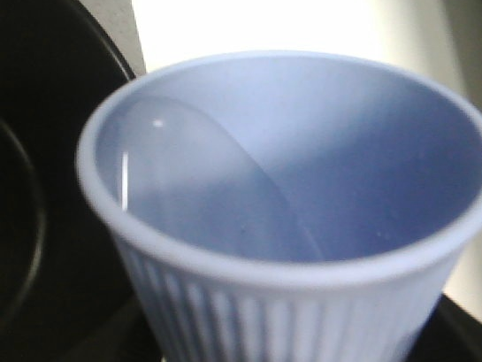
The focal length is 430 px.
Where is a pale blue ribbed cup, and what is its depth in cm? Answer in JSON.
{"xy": [292, 199], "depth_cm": 14.8}
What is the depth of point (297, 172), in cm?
14.5
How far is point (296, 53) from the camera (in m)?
0.132
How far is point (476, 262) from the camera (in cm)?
33.2
